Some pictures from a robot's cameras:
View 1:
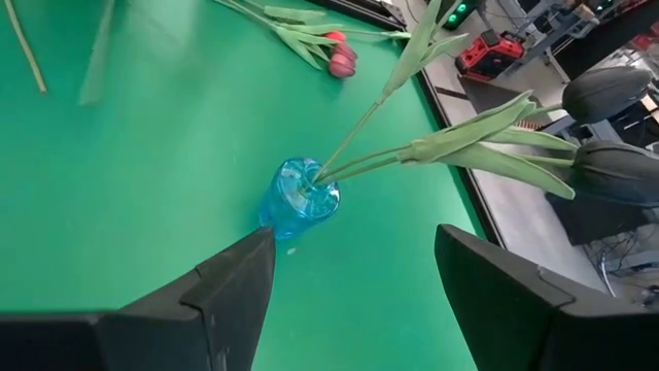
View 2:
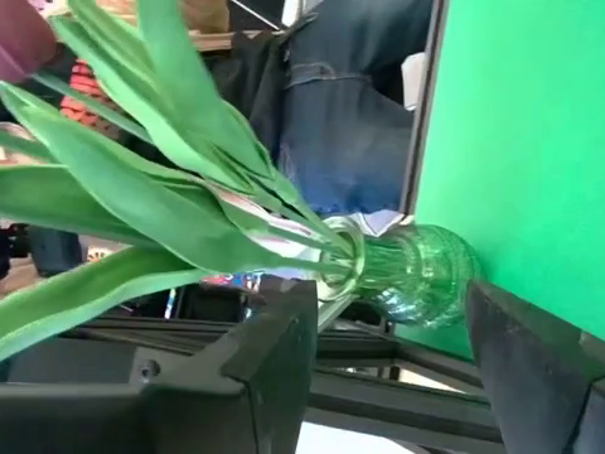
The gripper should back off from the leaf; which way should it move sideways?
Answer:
Right
